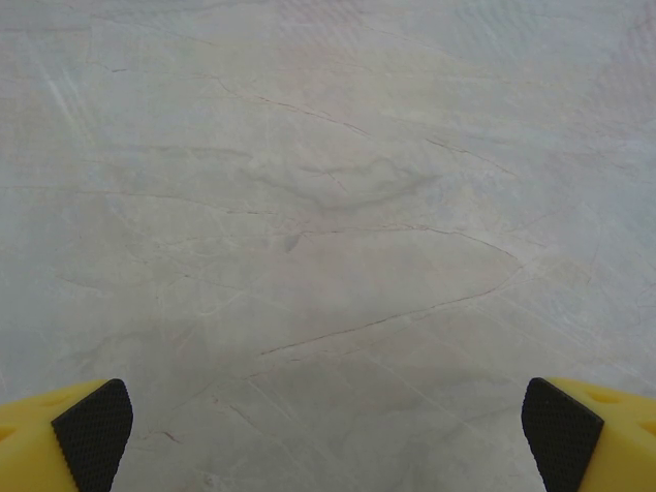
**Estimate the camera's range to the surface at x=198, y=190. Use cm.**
Roughly 19.8 cm.

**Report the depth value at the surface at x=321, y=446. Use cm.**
Roughly 13.2 cm.

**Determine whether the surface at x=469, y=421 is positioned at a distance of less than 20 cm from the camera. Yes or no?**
Yes.

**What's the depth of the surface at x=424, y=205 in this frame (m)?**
Roughly 0.198 m.

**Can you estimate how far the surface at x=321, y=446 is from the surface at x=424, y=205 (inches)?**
Roughly 4.7 in.

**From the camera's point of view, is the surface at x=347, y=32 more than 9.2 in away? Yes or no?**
Yes.

